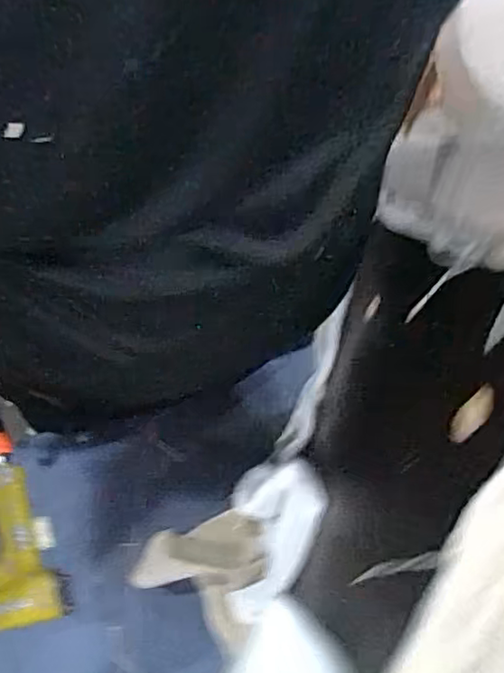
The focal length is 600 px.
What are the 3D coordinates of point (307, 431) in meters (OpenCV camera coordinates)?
(0.049, 0.097, 0.583)

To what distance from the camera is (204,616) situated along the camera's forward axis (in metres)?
0.598

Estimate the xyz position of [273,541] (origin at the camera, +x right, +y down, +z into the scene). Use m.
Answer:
(0.019, 0.209, 0.581)

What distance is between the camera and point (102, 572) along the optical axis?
0.608 metres

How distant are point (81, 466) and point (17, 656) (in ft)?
0.711

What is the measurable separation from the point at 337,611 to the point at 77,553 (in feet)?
0.960

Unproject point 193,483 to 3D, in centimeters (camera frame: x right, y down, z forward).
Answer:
(-7.0, 17.5, 67.1)

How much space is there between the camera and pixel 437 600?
0.820ft

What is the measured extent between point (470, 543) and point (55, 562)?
1.614 feet

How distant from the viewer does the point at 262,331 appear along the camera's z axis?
1.556 feet

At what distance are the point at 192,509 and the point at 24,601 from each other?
8.32 inches

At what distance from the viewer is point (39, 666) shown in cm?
54.6

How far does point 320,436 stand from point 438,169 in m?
0.246

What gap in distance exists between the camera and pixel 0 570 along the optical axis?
1.821ft

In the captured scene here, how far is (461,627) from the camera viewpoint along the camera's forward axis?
0.242 metres

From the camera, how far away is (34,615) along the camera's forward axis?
1.762 ft

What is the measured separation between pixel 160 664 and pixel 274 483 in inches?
9.44

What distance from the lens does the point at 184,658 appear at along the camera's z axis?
1.928ft
